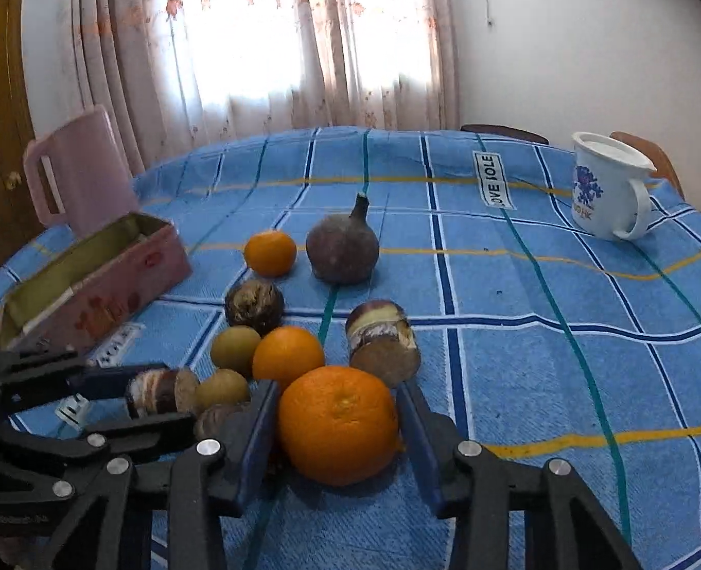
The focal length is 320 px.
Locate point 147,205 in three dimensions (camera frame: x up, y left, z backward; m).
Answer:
(0.144, 0.347, -0.454)

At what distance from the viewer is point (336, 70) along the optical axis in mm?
1290

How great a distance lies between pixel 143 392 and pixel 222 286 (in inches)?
4.91

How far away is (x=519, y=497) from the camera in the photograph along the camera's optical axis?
5.7 cm

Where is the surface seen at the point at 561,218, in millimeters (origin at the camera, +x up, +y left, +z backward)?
(78, -235, -290)

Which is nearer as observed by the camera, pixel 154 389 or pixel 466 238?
pixel 154 389

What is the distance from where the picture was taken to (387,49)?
1.488 metres

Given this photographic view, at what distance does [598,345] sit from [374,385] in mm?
145

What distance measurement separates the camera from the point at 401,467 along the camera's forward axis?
0.365ft

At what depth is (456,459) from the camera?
69 mm

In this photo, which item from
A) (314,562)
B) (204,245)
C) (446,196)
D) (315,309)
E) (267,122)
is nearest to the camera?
(314,562)

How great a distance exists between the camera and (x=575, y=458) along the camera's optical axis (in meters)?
0.095

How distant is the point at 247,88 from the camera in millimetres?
1080

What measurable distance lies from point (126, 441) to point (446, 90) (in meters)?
2.497

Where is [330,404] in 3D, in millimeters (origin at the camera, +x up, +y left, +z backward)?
(-40, 7, -100)

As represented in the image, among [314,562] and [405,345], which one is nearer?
[314,562]

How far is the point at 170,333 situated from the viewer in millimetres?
190

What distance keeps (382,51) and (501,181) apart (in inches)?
65.83

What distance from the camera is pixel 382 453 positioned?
0.098 m

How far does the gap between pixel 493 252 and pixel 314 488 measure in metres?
0.209

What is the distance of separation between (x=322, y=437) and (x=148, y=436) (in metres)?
0.070

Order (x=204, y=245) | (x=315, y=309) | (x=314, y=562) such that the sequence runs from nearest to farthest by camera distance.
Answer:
(x=314, y=562), (x=315, y=309), (x=204, y=245)
